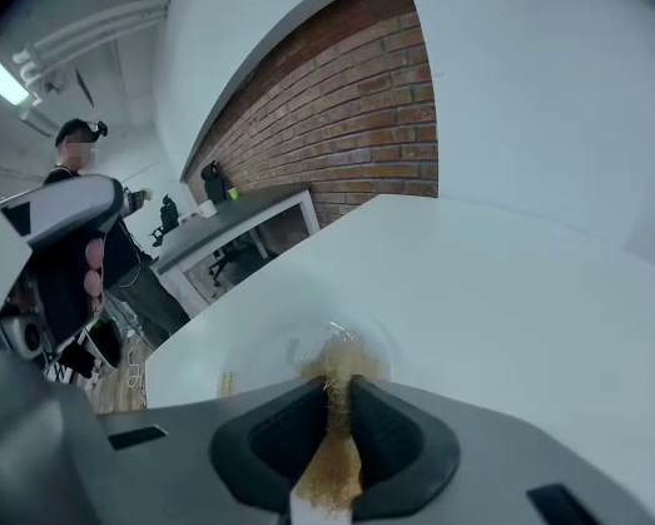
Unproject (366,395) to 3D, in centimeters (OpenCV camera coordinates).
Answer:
(1.9, 6.5, 7.9)

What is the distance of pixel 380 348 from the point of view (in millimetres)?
146

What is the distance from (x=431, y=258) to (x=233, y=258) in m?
2.40

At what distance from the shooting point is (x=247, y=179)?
1.48 m

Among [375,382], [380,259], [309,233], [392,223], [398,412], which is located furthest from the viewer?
[309,233]

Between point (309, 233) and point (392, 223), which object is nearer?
point (392, 223)

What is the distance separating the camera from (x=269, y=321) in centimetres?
20.5

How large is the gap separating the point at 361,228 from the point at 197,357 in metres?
0.31

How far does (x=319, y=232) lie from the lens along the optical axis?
1.182ft

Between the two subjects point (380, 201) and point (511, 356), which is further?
point (380, 201)

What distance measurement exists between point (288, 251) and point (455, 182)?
0.36m

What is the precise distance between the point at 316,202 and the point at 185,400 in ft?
3.26

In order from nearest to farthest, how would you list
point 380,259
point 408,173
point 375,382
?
1. point 375,382
2. point 380,259
3. point 408,173

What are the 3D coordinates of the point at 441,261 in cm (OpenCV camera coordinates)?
(14.1, -0.4, 21.3)

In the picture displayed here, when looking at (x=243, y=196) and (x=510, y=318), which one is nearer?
(x=510, y=318)

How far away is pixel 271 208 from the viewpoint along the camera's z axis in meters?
0.85

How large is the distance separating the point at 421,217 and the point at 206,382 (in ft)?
1.30

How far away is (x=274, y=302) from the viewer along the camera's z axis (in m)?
0.23

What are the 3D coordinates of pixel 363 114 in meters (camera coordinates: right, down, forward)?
(0.115, -0.512, 0.566)

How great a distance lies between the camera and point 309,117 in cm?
72.5

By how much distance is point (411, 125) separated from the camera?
0.48 meters

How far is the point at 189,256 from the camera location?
65.4 centimetres

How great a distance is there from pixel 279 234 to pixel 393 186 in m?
1.17
